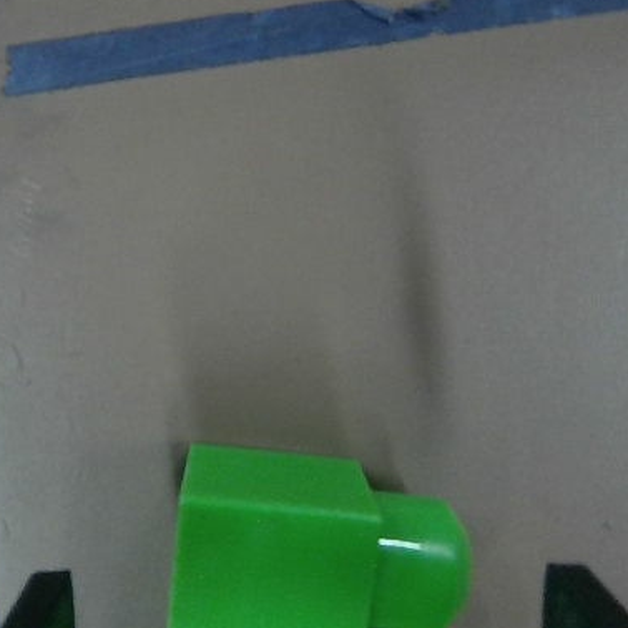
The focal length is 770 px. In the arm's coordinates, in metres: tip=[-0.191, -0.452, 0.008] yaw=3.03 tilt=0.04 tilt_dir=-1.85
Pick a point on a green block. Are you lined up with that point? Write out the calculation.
Green block: at (298, 555)
Where the gripper would land: (304, 585)
Gap right in the picture ≈ -0.003 m
Gap up in the picture ≈ 0.014 m
Picture right, in the arm's axes = (cos(yaw), sin(yaw)) = (cos(3.03), sin(3.03)) = (-0.994, 0.111)
Picture up, in the arm's axes = (-sin(yaw), cos(yaw)) = (-0.111, -0.994)
Move = gap right * picture right + gap up * picture up = -0.003 * (-0.994, 0.111) + 0.014 * (-0.111, -0.994) = (0.001, -0.014) m
New position = tip + move = (-0.191, -0.452) + (0.001, -0.014) = (-0.190, -0.466) m
Distance to move = sqrt(0.001^2 + (-0.014)^2) = 0.014 m
Lined up (within 0.02 m)? 0.014 < 0.02, so yes
